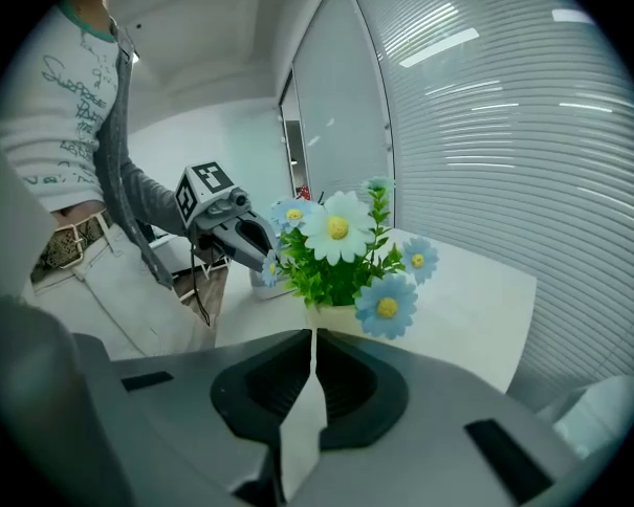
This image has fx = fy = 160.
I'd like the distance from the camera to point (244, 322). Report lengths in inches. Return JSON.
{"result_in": 9.5}
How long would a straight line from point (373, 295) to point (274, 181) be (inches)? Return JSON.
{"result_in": 103.1}
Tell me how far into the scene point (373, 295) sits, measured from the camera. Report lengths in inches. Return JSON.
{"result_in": 3.4}
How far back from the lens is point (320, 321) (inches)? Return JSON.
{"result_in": 6.2}
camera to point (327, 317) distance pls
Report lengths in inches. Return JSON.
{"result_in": 5.9}
